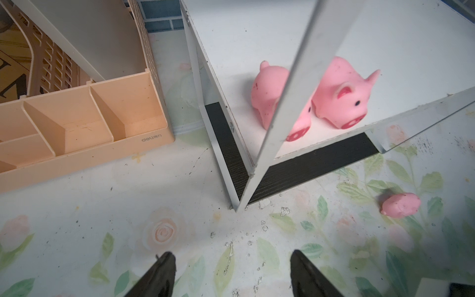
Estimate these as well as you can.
To get my fingers lined up with the pink pig at x=340, y=97, which way and how far do I move sideways in m? Reply in plain English. Best guess: 0.066 meters to the right.
Compute the distance along the gripper's forward axis from the finger tips to the pink pig at x=340, y=97. Report lengths in m. Reply in plain English. About 0.044 meters along the axis.
